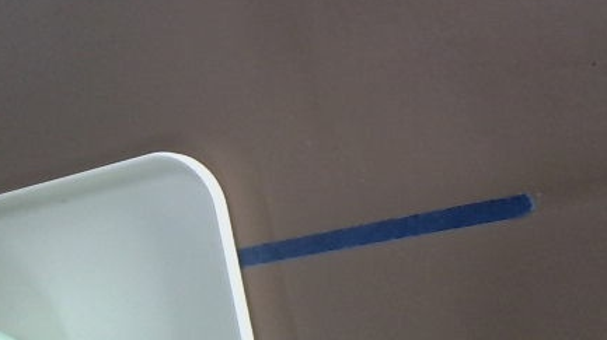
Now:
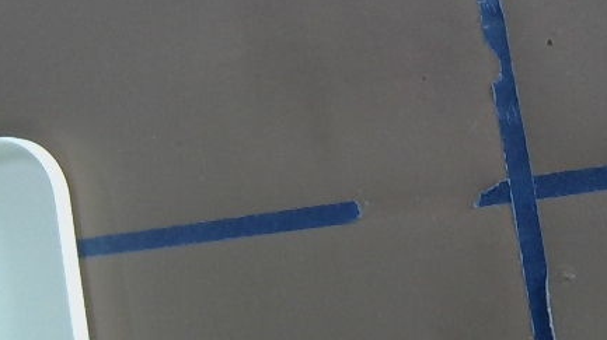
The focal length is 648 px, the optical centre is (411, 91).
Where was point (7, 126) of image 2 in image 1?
[159, 143]
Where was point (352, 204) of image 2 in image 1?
[523, 198]
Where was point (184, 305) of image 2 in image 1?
[350, 307]
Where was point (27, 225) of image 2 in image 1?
[182, 236]
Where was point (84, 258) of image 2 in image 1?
[243, 266]
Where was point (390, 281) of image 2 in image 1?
[570, 273]
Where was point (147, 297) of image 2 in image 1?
[311, 301]
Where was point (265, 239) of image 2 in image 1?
[433, 237]
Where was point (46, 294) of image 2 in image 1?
[206, 303]
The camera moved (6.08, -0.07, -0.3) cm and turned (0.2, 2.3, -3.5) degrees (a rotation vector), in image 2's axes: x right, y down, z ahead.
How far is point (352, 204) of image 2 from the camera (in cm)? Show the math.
In image 1: (523, 198)
Lens distortion: small
Without the rotation = (523, 198) rotated by (-0.2, -2.3, 3.5) degrees = (490, 205)
Shift in x = 490 - 352 = 138 px
Pixels from centre = 490 - 411 = 79 px
Depth = (focal length · move right - pixels from centre · move ahead) / shift = (648 · 6.08 - 79 · (-0.3)) / 138 = (3939.84 - (-23.7)) / 138 = 3963.54 / 138 = 28.7 cm
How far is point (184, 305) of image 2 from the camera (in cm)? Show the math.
In image 1: (350, 307)
Lens distortion: small
Without the rotation = (350, 307) rotated by (-0.2, -2.3, 3.5) degrees = (310, 306)
Shift in x = 310 - 184 = 126 px
Pixels from centre = 310 - 411 = -101 px
Depth = (focal length · move right - pixels from centre · move ahead) / shift = (648 · 6.08 - (-101) · (-0.3)) / 126 = (3939.84 - 30.3) / 126 = 3909.54 / 126 = 31.0 cm
